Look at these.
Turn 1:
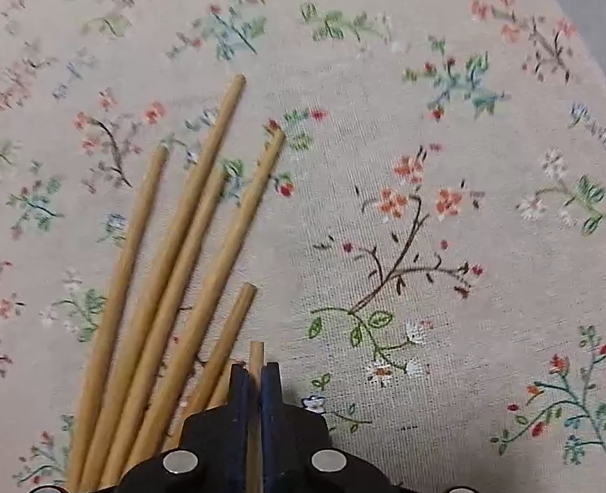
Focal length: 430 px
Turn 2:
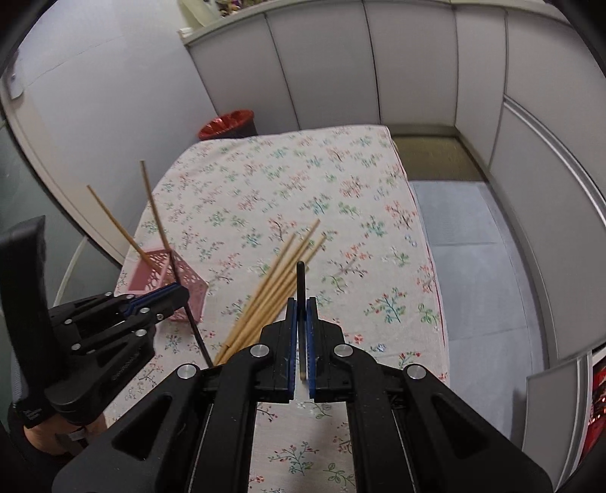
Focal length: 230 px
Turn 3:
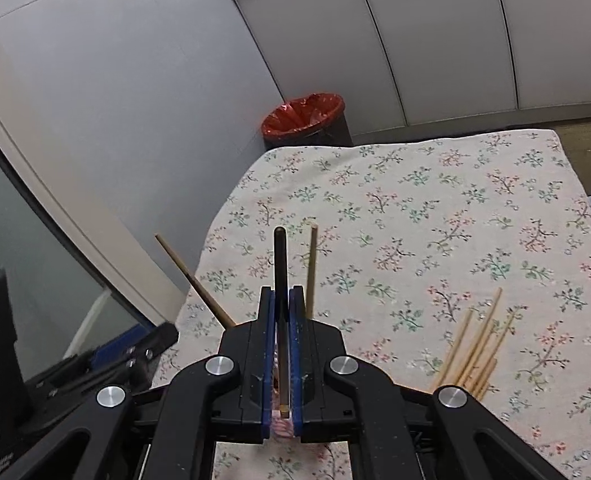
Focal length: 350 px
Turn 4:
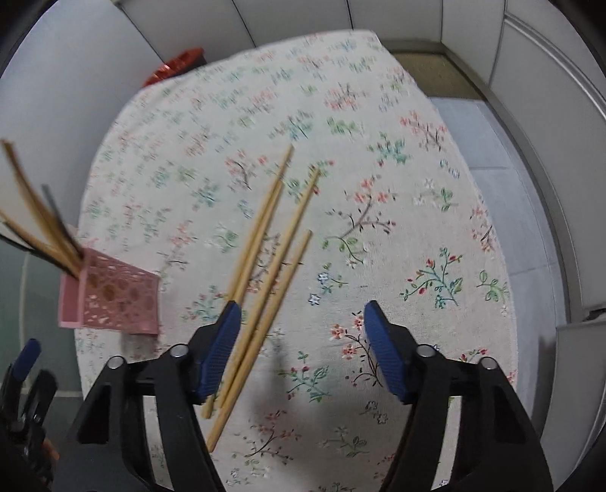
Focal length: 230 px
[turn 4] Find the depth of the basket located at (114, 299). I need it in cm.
about 15.9 centimetres
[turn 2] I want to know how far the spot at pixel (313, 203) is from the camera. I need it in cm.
about 41.0 centimetres
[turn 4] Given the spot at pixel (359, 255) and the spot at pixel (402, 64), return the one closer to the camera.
the spot at pixel (359, 255)
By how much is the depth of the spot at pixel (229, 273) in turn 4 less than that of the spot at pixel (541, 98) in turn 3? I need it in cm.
65.2 centimetres
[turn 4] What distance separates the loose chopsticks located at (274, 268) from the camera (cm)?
about 19.4 centimetres
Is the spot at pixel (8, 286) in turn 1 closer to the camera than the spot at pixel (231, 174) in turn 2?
yes
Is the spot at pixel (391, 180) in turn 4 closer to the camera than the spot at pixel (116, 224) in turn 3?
yes
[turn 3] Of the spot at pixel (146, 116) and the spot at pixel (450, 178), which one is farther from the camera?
the spot at pixel (146, 116)
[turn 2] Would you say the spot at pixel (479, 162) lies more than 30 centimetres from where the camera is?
yes
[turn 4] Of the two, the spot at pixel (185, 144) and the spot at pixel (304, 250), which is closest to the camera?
the spot at pixel (304, 250)
